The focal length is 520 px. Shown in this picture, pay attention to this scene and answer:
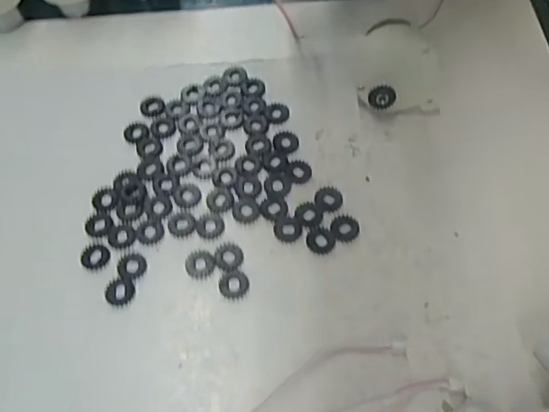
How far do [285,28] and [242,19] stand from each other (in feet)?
0.074

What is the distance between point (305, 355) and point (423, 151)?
96 mm

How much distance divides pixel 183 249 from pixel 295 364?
0.191 feet

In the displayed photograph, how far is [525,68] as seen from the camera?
0.765 feet

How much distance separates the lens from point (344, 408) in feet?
0.546

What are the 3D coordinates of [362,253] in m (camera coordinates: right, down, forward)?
(0.032, 0.017, 0.191)

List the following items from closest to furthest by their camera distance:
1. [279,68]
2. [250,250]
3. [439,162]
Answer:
[250,250] → [439,162] → [279,68]

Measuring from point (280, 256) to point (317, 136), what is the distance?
56mm

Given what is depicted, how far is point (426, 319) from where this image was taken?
0.179 meters

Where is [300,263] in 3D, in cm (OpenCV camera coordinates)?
(1.0, 2.1, 18.9)

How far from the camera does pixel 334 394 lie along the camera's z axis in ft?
0.553

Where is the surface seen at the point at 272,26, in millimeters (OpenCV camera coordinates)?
(-1, -85, 243)

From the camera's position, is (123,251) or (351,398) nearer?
(351,398)

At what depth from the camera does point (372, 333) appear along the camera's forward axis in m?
0.177

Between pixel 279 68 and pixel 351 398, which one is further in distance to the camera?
pixel 279 68

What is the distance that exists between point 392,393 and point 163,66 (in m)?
0.167

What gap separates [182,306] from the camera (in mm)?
182

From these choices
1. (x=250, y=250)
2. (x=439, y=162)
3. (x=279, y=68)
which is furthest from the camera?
(x=279, y=68)

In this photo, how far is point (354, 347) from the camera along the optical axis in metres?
0.175

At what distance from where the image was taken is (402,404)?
6.53 inches

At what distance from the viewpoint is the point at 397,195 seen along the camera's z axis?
20.2 centimetres

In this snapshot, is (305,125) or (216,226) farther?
(305,125)
